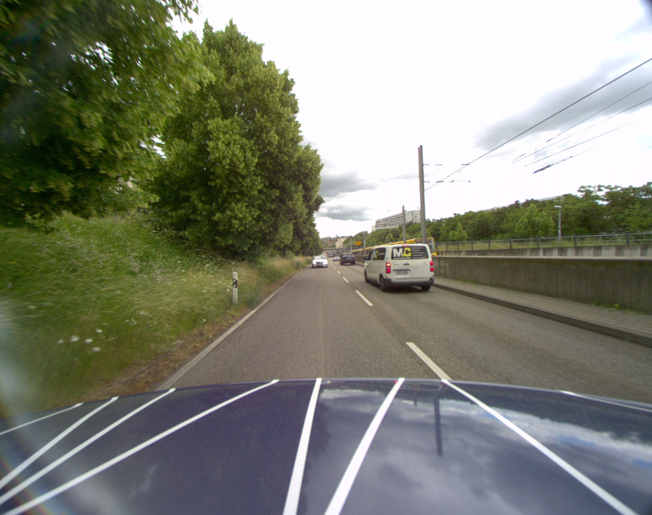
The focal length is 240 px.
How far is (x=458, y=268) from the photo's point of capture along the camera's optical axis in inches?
423

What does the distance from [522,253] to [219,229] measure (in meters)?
21.9

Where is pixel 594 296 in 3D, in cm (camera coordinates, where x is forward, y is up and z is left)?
(555, -86, -589)

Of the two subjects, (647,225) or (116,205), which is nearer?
(116,205)

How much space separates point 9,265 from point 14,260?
0.12 m

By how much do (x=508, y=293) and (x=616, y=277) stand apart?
2.93m

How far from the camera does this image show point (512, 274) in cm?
782

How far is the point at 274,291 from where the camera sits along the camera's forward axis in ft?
37.0

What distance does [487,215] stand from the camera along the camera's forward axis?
211 ft

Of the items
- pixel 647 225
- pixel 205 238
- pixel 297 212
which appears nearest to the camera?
pixel 205 238

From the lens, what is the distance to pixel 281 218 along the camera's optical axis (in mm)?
12919

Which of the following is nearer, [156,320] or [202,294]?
[156,320]

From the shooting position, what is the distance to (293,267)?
81.6ft

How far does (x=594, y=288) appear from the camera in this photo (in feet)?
18.2

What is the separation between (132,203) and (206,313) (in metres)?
2.81

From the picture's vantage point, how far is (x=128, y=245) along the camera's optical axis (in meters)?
8.36

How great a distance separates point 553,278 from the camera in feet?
21.3

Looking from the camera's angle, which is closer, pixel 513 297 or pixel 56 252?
pixel 56 252

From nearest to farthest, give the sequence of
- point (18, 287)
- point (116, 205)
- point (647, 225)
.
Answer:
1. point (116, 205)
2. point (18, 287)
3. point (647, 225)

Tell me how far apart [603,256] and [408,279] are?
14451mm

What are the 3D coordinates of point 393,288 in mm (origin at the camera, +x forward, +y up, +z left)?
(8084, -1005, -2197)

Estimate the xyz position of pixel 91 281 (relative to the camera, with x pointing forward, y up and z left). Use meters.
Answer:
(5.42, -0.55, 5.37)

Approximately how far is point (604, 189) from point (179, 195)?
211 feet
